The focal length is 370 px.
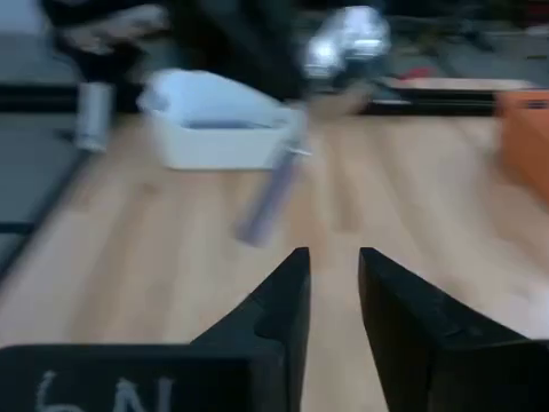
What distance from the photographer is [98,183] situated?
446 millimetres

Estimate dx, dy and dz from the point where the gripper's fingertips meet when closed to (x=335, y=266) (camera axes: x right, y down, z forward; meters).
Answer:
(0.038, 0.038, 0.235)

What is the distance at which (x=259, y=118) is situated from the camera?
55.5cm

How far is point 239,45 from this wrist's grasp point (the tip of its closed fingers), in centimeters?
12.5

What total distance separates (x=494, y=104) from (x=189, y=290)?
0.586m

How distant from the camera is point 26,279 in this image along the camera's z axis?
334 mm

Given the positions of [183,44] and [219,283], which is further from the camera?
[219,283]

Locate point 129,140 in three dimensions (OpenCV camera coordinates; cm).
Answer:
(-19.8, -9.1, 53.1)

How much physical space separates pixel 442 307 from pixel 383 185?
1.282 ft

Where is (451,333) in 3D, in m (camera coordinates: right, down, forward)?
(0.029, 0.021, 0.059)

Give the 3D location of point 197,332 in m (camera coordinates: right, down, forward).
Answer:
(-0.058, 0.096, 0.290)

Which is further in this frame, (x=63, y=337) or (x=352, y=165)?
(x=352, y=165)

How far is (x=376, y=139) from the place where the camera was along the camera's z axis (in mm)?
536

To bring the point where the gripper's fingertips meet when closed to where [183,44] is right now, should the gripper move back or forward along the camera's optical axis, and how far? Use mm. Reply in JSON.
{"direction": "forward", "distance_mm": 94}

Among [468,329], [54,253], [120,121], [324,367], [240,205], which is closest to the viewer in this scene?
[468,329]

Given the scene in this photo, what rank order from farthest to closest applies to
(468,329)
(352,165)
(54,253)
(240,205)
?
(352,165) > (240,205) > (54,253) > (468,329)

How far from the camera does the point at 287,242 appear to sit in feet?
1.209

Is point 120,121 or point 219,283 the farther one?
point 120,121

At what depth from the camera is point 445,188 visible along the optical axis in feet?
1.436

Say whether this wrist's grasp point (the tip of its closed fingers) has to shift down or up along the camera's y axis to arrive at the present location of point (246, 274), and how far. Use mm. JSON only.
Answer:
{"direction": "down", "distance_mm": 43}

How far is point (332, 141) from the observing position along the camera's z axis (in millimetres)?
533

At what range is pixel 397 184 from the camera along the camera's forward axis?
44.5 cm

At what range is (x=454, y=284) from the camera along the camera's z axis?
12.69 inches

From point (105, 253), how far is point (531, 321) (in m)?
0.378

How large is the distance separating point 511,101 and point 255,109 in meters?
0.362

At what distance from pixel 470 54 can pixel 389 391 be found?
4303mm

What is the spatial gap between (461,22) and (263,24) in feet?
16.390
